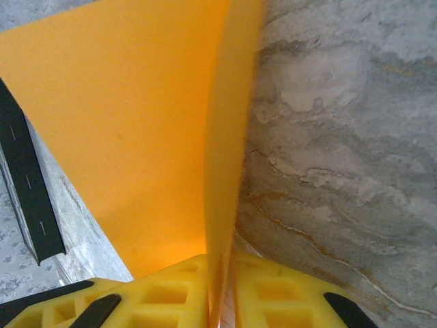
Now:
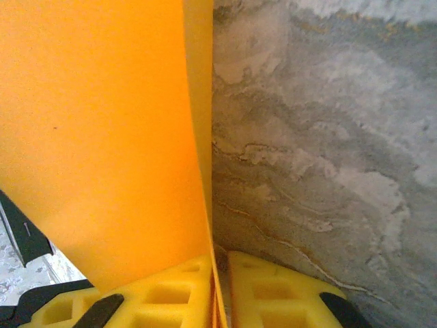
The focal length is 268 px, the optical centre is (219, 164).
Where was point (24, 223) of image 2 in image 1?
[40, 222]
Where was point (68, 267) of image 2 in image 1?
[82, 266]
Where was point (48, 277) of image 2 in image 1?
[57, 276]
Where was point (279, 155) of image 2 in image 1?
[345, 181]
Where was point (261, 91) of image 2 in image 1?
[331, 121]
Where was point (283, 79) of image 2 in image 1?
[357, 112]
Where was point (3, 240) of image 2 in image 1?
[15, 237]
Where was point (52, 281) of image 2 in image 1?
[60, 280]
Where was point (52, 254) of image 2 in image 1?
[65, 253]
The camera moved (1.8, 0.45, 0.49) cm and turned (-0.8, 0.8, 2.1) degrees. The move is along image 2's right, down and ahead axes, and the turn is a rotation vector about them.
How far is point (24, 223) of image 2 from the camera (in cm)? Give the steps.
Match in image 1: (40, 222)
Lens distortion: small
Without the rotation = (40, 222) rotated by (0.8, -0.8, -2.1) degrees = (37, 225)
Disparity in x = 37 − 24 = 13 px
Pixels from centre = 37 − 219 = -182 px
Depth = (focal length × move right − pixels from centre × move ahead) / disparity = (268 × 1.8 − (-182) × 0.49) / 13 = (482.4 − (-89.18)) / 13 = 571.58 / 13 = 44.0 cm
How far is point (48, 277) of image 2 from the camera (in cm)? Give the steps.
Match in image 1: (57, 276)
Lens distortion: small
Without the rotation = (57, 276) rotated by (0.8, -0.8, -2.1) degrees = (57, 278)
Disparity in x = 57 − 48 = 9 px, too small to triangulate
Depth ≈ 62.4 cm
